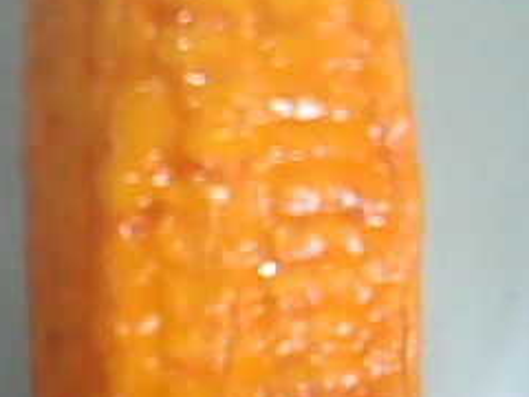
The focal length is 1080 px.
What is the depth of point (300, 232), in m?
0.093
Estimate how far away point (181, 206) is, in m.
0.091
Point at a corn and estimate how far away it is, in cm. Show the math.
Location: (225, 223)
Edge pixels: (33, 359), (416, 352)
Size in pixels = √((416 − 33)² + (359 − 352)²) = 383 px
Physical size ≈ 3.4 cm
Distance from the camera = focal length × physical size ÷ size in pixels = 1080 × 3.4 ÷ 383 = 9.6 cm
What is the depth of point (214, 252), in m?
0.091
